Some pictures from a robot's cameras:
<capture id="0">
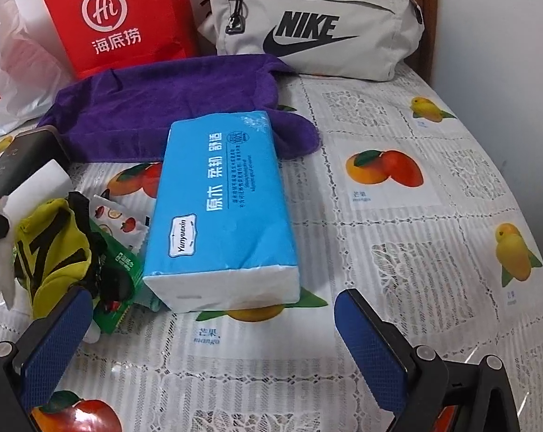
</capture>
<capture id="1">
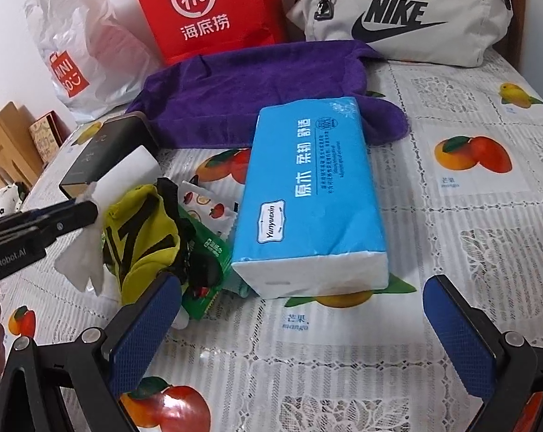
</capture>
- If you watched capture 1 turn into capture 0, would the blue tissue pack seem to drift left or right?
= left
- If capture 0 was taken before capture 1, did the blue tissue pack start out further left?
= yes
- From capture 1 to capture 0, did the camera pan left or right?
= right
